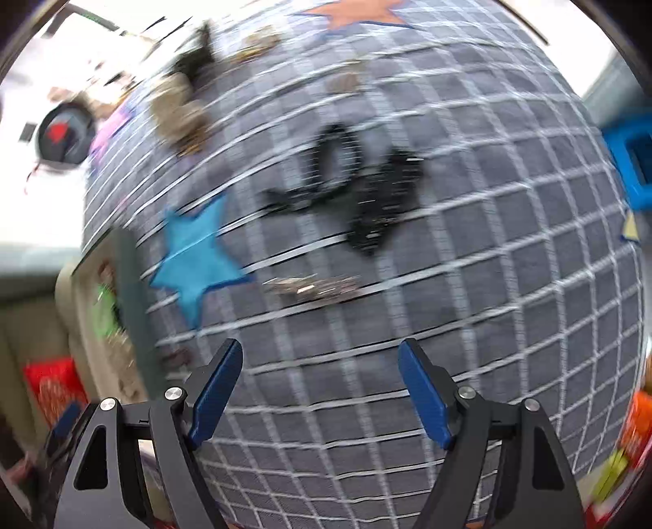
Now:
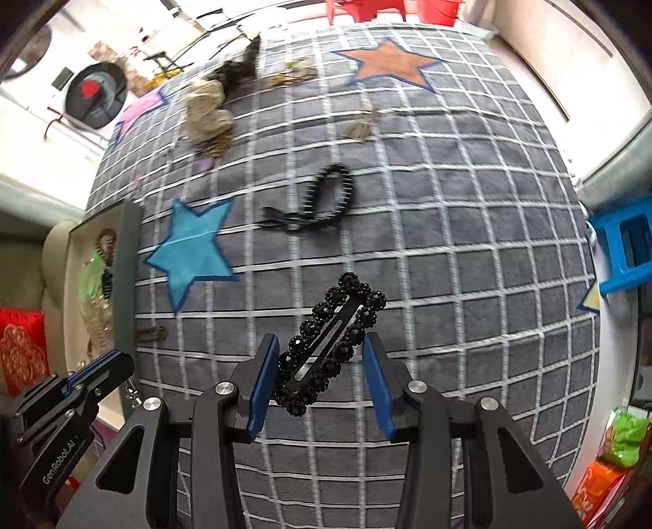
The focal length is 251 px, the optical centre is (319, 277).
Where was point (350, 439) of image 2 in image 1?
[414, 427]
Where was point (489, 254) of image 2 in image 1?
[526, 194]
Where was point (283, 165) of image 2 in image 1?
[272, 140]
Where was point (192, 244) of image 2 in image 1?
[193, 253]
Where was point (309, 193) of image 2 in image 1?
[310, 163]
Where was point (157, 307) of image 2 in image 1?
[176, 330]
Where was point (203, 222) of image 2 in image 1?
[199, 226]
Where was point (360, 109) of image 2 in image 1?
[344, 61]
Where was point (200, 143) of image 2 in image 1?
[177, 142]
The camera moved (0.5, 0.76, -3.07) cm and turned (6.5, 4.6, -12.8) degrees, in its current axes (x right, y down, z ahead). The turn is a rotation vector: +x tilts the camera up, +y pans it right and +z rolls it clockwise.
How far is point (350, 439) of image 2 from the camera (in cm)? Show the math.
Same point in image 1: (414, 427)
Lens distortion: too large to triangulate
Depth ≈ 17.8 cm
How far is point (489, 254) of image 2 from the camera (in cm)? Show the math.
Same point in image 1: (526, 194)
Lens distortion: too large to triangulate
Depth ≈ 17.7 cm
